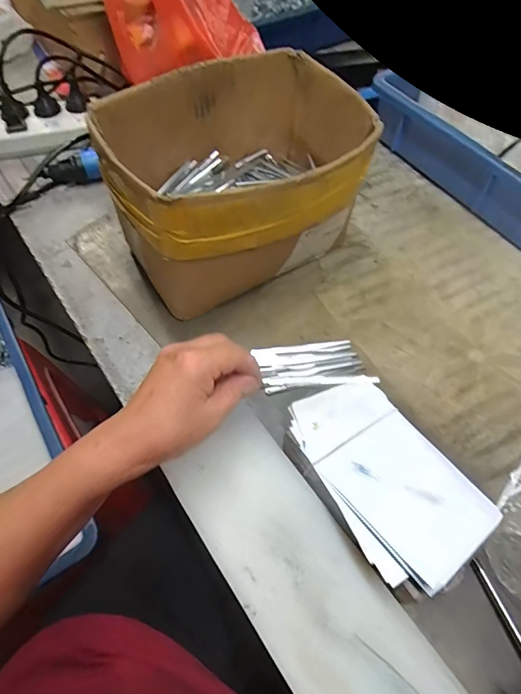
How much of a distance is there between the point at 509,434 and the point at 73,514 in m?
0.373

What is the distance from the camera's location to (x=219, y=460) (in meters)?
0.355

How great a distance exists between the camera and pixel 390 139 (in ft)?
1.901

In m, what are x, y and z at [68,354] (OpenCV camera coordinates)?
(-0.482, 0.018, 1.039)

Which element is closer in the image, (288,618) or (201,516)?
(288,618)

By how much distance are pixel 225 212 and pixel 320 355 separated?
0.554ft

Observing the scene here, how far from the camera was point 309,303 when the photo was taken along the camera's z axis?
457 mm

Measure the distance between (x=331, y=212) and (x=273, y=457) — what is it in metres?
0.235

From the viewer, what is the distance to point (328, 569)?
1.019 ft

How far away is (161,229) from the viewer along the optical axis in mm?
335

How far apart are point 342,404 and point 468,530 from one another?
0.125 m

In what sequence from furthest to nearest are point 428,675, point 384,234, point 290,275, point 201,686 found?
point 384,234 > point 290,275 > point 201,686 > point 428,675

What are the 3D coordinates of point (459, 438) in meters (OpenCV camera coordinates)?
(0.185, 0.085, 0.383)

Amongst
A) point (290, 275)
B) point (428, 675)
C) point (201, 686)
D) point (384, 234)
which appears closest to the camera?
point (428, 675)

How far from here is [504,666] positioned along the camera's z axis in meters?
0.287

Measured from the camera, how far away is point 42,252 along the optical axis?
473 mm

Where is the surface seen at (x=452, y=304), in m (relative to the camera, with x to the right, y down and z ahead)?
(0.216, -0.047, 0.466)

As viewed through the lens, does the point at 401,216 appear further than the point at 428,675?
Yes

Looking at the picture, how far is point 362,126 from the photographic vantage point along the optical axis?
0.394 m

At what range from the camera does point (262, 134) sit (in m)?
0.489

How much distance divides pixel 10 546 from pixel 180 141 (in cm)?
39.3

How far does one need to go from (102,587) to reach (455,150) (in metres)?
0.656
